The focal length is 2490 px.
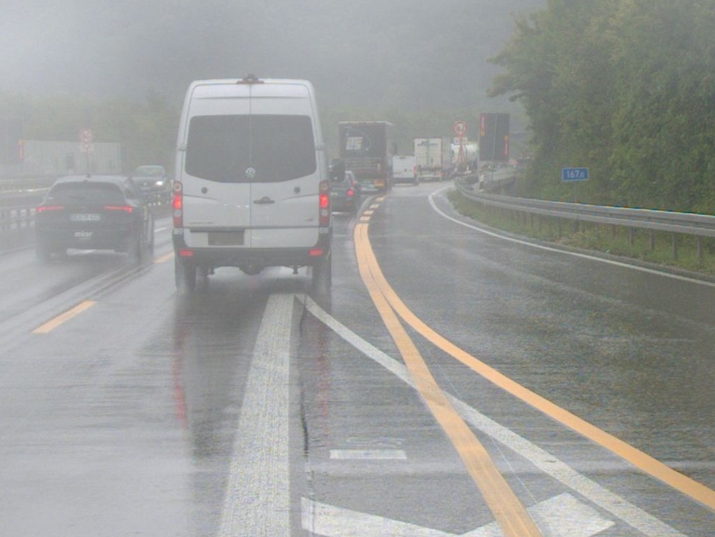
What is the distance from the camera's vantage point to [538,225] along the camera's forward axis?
6094 centimetres

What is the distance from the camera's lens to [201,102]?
29920 millimetres

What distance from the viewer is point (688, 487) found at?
12.0m

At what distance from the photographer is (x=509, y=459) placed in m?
13.0

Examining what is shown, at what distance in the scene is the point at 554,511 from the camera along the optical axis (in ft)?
37.1

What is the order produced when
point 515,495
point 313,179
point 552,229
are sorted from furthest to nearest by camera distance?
point 552,229 > point 313,179 > point 515,495

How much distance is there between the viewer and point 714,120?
57.3m

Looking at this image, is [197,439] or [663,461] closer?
[663,461]

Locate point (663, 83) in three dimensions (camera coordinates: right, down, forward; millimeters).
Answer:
(7948, -4778, 64730)

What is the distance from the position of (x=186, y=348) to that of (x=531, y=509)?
62.7 ft

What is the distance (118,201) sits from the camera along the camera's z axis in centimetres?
4049

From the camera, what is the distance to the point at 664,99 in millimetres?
64238

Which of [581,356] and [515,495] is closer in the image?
[515,495]

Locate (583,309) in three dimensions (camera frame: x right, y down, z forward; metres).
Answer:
(4.65, 0.84, 51.36)

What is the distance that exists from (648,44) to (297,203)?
39.0 m

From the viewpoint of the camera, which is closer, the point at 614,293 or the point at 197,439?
the point at 197,439

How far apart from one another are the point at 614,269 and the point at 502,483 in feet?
130

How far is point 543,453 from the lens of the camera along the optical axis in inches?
531

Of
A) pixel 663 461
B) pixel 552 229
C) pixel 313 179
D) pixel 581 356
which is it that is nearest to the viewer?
pixel 663 461

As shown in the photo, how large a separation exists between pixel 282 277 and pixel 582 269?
72.3 ft

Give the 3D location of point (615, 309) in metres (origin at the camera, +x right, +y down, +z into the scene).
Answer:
(5.32, 0.85, 51.53)

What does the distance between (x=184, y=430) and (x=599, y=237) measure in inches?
857

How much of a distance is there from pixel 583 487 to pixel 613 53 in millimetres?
63894
